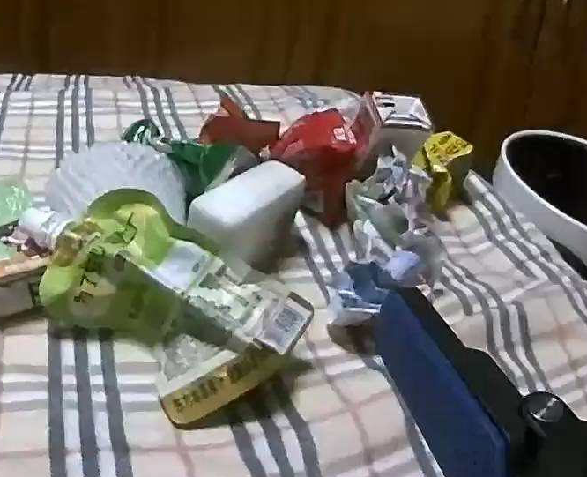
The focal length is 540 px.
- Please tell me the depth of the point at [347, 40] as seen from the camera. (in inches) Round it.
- ~37 in
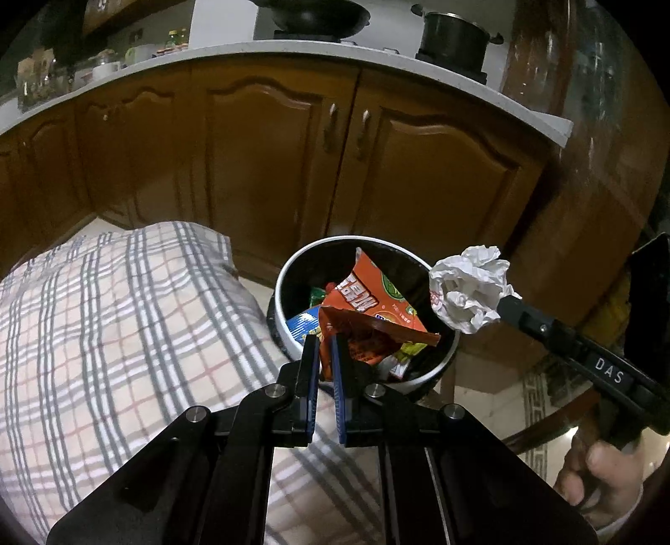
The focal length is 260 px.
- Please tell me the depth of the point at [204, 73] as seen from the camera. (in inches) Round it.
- ~18 in
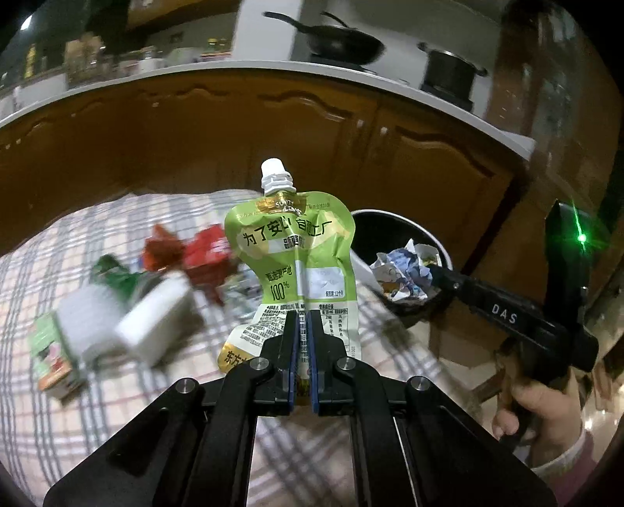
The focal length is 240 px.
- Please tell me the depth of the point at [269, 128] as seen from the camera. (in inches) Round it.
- ~28 in
